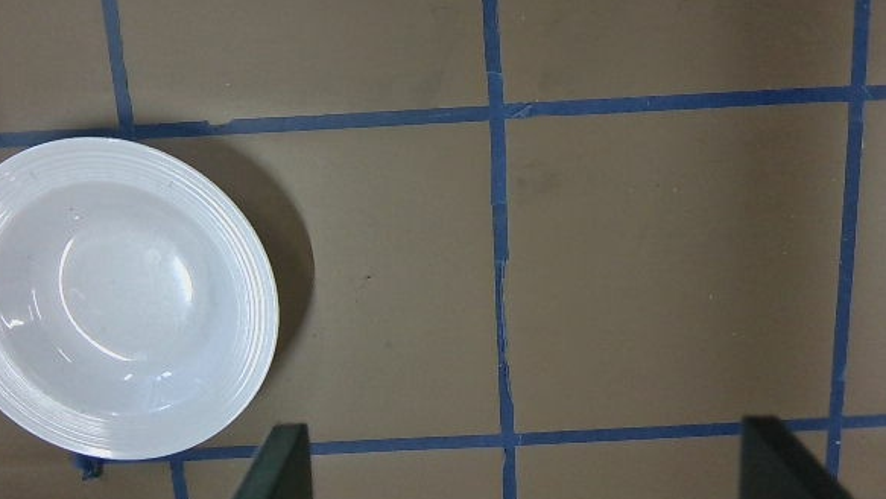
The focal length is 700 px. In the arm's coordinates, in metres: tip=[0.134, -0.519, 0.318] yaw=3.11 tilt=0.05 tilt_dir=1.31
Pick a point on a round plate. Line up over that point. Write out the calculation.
Round plate: pixel (128, 309)
Spot straight below the gripper: (493, 199)
Gap right in the picture ≈ -0.253 m
Gap up in the picture ≈ -0.071 m
Picture right, in the arm's axes = (cos(yaw), sin(yaw)) = (cos(3.11), sin(3.11)) = (-1.000, 0.032)
Picture up, in the arm's axes = (-sin(yaw), cos(yaw)) = (-0.032, -1.000)
Move = gap right × picture right + gap up × picture up = -0.253 × (-1.000, 0.032) + (-0.071) × (-0.032, -1.000) = (0.255, 0.063) m
Goal = tip + move = (0.134, -0.519) + (0.255, 0.063) = (0.389, -0.456) m
Distance to move = √(0.255² + 0.063²) = 0.263 m
Lined up already (within 0.02 m)? 0.263 ≥ 0.02, so no
